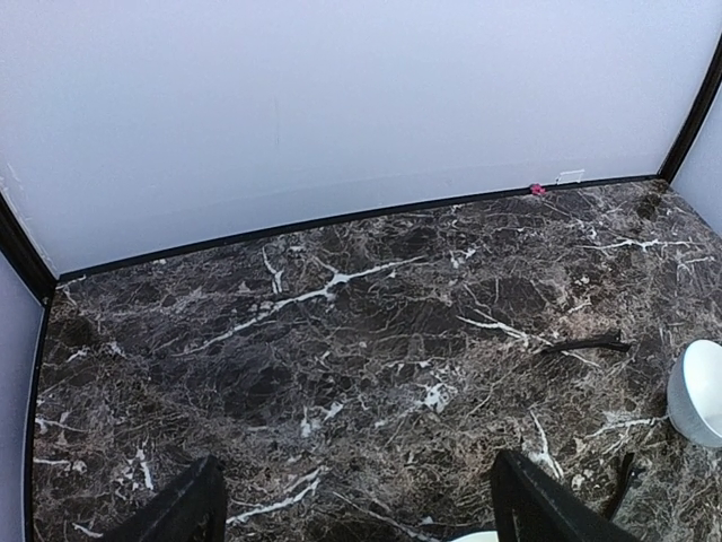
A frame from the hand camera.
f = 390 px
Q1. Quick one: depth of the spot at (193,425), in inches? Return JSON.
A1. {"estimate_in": 12.1}

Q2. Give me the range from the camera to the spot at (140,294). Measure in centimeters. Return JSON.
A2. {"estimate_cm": 39.8}

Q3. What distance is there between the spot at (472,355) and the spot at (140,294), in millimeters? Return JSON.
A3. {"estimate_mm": 366}

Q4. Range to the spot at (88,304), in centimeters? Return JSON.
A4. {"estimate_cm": 38.3}

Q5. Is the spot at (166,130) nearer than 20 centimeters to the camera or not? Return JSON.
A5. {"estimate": false}

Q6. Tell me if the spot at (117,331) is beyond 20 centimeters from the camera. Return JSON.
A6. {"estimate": true}

